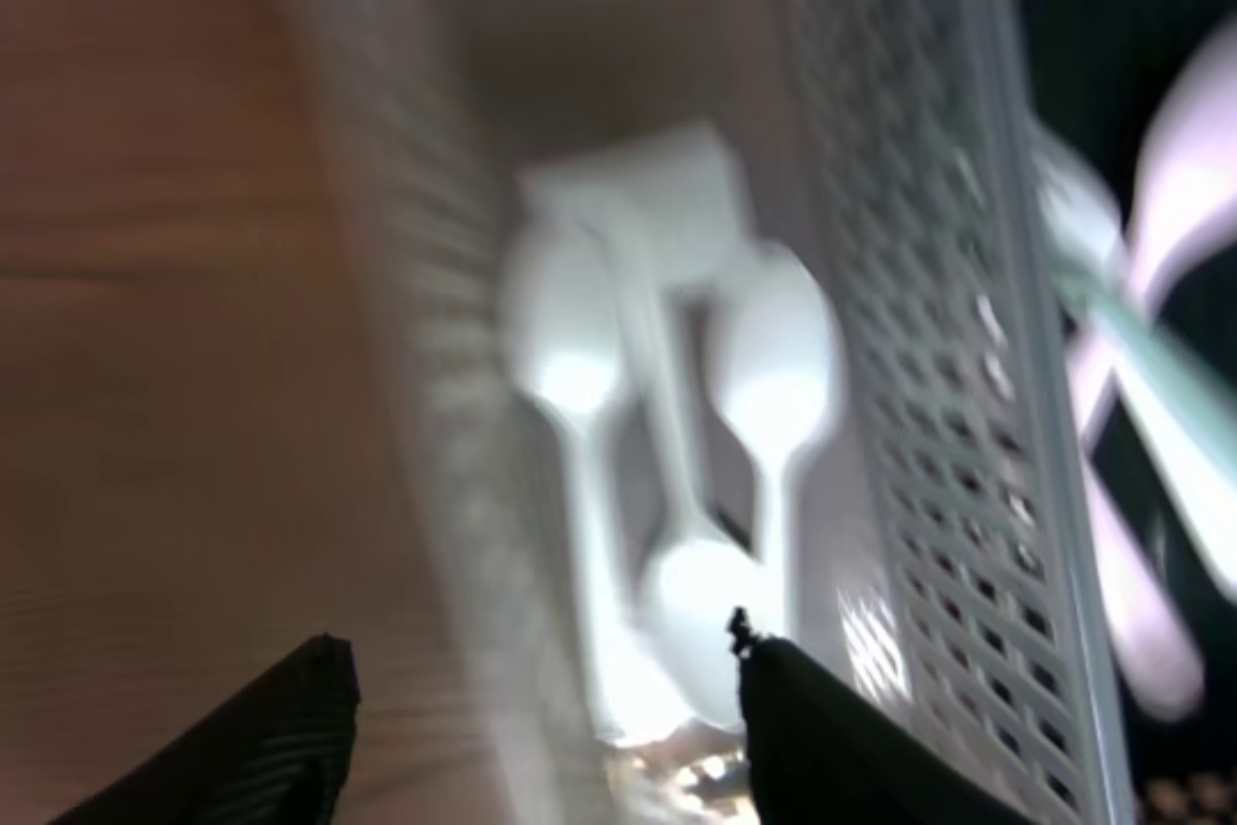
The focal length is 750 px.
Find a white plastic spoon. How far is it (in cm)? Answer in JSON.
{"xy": [562, 324], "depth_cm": 23.8}
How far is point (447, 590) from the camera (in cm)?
25.3
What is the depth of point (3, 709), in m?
0.272
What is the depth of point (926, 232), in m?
0.185
